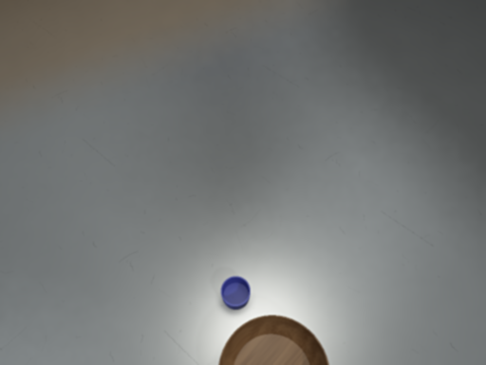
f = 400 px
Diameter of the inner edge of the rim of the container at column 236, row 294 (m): 0.03
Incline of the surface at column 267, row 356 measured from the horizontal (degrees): 0
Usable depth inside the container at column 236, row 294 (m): 0.02
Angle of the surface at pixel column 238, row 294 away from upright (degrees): 90
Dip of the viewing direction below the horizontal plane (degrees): 59
